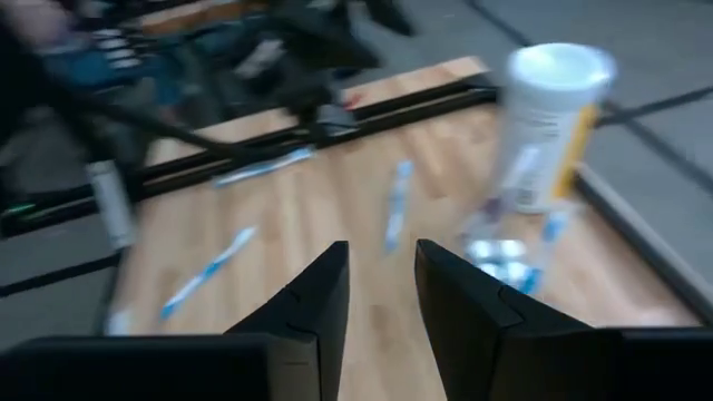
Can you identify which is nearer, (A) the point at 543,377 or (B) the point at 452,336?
(A) the point at 543,377

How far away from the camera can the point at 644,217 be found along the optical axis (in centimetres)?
142.1

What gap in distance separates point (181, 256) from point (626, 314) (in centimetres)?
62.7

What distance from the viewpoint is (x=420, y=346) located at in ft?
1.432

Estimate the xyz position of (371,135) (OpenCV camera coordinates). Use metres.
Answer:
(0.033, -0.123, 0.717)

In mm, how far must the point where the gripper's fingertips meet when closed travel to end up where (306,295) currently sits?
43

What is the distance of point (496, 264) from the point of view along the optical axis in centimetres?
39.4

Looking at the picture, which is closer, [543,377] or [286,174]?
[543,377]

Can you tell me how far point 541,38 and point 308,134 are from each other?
2.398 metres

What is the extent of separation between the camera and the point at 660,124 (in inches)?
68.46

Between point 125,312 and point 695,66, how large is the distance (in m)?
2.799

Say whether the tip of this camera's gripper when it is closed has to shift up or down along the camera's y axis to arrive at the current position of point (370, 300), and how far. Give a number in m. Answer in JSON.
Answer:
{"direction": "down", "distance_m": 0.118}

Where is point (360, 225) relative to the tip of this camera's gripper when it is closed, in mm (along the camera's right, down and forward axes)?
(-2, 25, 464)

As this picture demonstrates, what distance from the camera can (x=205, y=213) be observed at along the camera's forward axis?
648 millimetres

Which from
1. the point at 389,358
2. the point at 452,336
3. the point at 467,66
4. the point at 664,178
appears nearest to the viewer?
the point at 452,336

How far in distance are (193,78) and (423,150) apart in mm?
1413

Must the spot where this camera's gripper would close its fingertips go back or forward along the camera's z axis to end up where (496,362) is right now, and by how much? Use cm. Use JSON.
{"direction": "back", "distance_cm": 4.5}

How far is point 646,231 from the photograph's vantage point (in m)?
0.469

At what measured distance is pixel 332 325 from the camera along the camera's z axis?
68mm

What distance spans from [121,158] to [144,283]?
0.773 ft

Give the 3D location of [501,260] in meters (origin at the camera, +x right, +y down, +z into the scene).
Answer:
(0.161, 0.068, 0.395)

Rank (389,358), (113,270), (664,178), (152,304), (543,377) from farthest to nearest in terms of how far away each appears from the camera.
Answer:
(664,178) → (113,270) → (152,304) → (389,358) → (543,377)

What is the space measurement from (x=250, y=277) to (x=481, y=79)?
0.589 metres

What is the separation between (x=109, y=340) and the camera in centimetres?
3.5

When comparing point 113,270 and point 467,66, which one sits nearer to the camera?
point 113,270

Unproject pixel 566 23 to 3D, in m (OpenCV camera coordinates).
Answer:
(1.486, -1.221, 2.518)

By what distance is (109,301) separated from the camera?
21.60 inches
